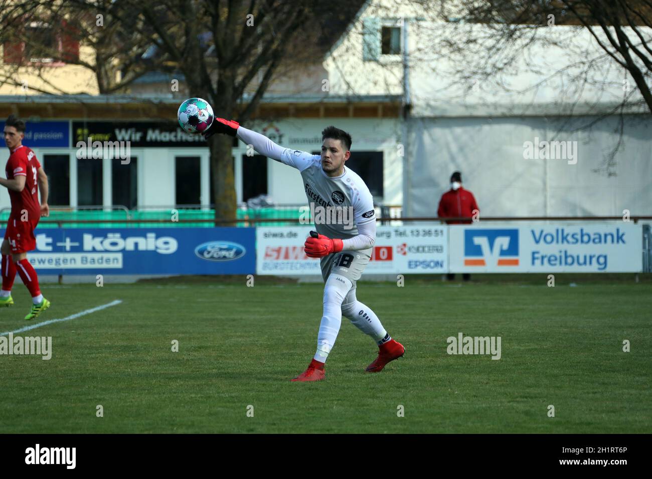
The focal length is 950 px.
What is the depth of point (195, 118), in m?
8.06
